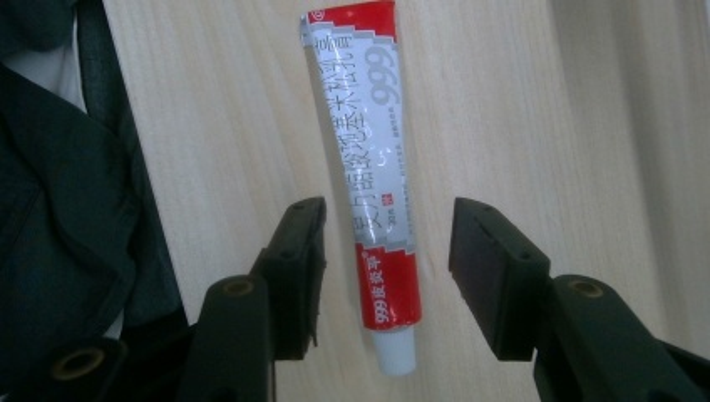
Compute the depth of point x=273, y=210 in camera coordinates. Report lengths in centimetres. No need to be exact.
13
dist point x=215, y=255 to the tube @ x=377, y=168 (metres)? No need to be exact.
0.07
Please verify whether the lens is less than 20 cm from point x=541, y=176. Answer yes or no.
Yes.
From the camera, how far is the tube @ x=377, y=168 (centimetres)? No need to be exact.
12
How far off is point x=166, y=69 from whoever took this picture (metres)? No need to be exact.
0.13
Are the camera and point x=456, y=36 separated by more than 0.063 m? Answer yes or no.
Yes.
